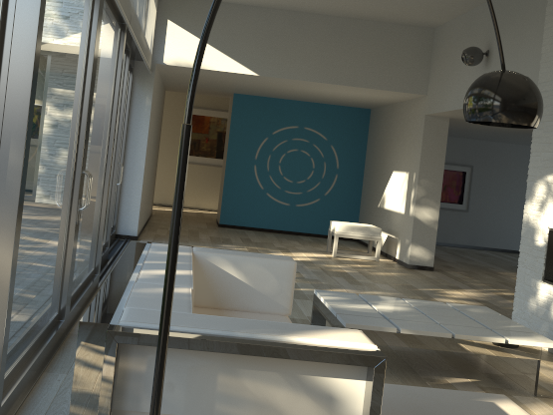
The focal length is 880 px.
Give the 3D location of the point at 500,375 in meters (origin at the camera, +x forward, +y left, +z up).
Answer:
(5.52, -1.37, -1.02)

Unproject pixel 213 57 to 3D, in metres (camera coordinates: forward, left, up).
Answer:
(10.85, 0.78, 1.86)

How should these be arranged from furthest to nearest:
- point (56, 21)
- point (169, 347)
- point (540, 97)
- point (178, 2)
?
point (178, 2)
point (56, 21)
point (540, 97)
point (169, 347)

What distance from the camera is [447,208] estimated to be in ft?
52.2

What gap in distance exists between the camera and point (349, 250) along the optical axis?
1230cm

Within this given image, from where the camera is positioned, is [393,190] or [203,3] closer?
[203,3]

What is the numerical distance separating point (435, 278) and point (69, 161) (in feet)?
21.4

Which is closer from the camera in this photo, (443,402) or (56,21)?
(443,402)

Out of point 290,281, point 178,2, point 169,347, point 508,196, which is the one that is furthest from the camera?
point 508,196

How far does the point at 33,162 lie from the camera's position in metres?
3.68

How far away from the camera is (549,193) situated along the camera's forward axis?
6.76m

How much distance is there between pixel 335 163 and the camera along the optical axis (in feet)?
47.8

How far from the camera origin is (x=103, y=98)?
620cm

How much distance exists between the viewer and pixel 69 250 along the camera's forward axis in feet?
16.6

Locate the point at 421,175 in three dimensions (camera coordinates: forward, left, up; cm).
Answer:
(1120, -183, 41)

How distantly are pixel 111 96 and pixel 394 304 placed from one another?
2.70 m

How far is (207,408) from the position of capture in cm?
252

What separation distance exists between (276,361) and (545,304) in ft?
15.1

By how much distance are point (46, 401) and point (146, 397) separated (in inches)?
60.6

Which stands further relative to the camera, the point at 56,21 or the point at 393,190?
the point at 393,190

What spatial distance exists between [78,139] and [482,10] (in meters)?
5.65

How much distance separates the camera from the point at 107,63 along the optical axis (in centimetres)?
619

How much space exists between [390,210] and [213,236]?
2.52 m
